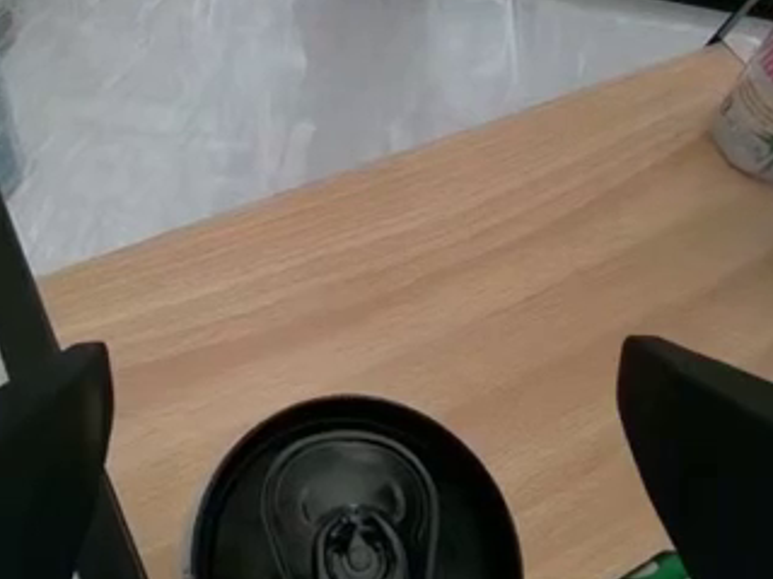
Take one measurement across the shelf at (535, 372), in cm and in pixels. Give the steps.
Real span ≈ 19.8 cm
Edge pixels: (454, 136), (606, 576)
Apparent span = √((606 − 454)² + (576 − 136)²) = 466 px
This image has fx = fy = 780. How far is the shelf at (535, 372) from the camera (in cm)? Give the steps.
Distance = focal length × real span ÷ apparent span = 780 × 19.8 ÷ 466 = 33.1 cm
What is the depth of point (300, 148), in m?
0.415
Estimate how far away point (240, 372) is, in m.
0.303
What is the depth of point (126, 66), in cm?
42.4
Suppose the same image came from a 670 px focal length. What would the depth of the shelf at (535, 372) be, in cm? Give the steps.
Distance = focal length × real span ÷ apparent span = 670 × 19.8 ÷ 466 = 28.5 cm
